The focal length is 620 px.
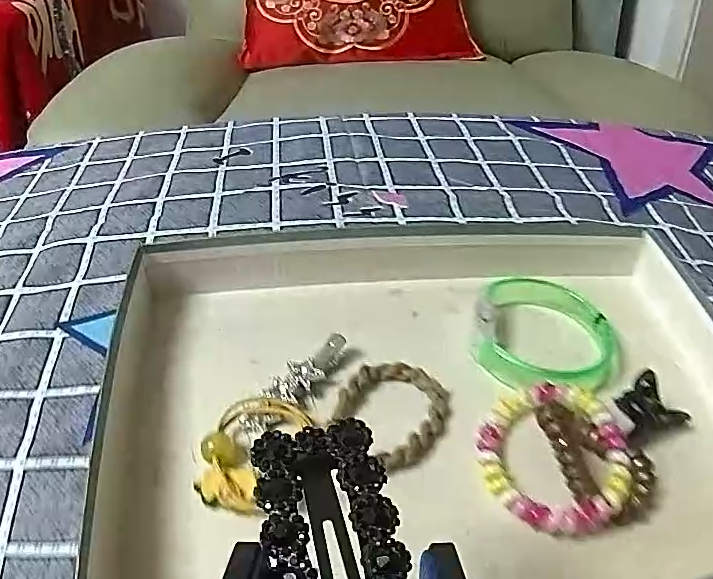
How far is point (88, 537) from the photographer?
176mm

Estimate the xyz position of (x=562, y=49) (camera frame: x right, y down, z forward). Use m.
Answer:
(0.423, -0.516, 1.177)

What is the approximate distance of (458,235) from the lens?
1.074ft

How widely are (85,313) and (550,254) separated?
0.855ft

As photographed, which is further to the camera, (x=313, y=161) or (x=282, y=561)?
(x=313, y=161)

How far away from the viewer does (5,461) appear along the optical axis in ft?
0.77

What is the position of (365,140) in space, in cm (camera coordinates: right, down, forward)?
(0.7, -11.9, 48.1)

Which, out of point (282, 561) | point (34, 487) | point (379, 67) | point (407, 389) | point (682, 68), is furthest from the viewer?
point (682, 68)

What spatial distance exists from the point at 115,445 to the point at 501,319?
0.648 feet

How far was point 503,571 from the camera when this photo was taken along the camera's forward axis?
20.4cm

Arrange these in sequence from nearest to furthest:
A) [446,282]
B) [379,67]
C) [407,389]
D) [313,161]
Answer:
[407,389] → [446,282] → [313,161] → [379,67]

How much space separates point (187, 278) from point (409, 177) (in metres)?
0.19

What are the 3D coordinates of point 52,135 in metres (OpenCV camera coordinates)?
(-0.374, -0.207, 0.693)

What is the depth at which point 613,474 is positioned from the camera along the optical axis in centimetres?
21.8

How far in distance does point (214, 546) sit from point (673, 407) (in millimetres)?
223

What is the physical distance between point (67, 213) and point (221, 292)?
0.16 metres

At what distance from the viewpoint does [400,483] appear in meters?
0.23

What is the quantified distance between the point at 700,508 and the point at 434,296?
0.564ft

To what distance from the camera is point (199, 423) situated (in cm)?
25.3

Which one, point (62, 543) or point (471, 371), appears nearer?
point (62, 543)

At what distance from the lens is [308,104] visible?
2.790ft

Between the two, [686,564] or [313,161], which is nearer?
[686,564]

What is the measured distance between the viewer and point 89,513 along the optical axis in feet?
0.60
